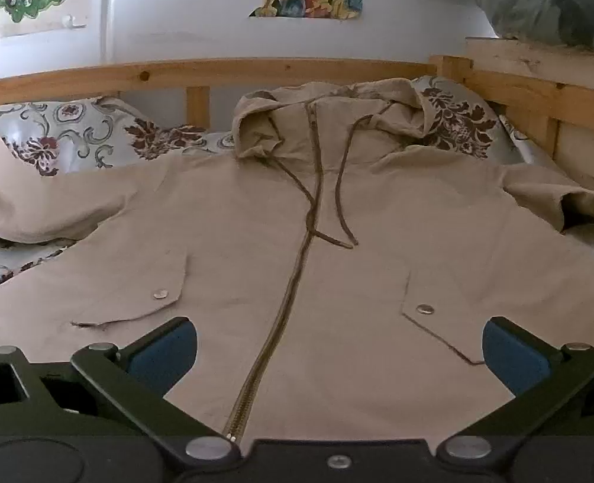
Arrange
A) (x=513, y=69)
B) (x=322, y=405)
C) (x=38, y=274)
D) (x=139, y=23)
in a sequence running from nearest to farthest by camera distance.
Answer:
(x=322, y=405) → (x=38, y=274) → (x=513, y=69) → (x=139, y=23)

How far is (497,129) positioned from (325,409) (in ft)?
1.894

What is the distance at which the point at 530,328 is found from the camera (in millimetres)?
318

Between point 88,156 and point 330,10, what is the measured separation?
0.567 metres

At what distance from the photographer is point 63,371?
79mm

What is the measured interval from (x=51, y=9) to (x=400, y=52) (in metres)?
0.789

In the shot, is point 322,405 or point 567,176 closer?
point 322,405

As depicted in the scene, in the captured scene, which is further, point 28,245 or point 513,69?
point 513,69

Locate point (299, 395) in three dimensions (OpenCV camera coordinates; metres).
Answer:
(0.000, 0.100, 0.275)

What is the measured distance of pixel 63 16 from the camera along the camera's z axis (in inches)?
30.33

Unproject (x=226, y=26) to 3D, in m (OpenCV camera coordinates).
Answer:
(-0.153, -0.440, 0.831)

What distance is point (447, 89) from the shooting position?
723 millimetres

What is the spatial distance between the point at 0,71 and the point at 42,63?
0.398ft

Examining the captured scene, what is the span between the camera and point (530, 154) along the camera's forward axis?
0.570m

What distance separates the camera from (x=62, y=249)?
47.8 centimetres

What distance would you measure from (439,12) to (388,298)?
76.2 cm

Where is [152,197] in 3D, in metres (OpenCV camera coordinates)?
(-0.203, -0.059, 0.597)

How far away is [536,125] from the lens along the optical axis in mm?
604

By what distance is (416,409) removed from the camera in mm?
264

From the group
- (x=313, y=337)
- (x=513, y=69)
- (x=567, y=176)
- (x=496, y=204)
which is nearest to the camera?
(x=313, y=337)

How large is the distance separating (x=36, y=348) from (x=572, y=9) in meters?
0.696

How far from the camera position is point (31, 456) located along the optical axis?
0.050 metres

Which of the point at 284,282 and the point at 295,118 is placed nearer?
the point at 284,282
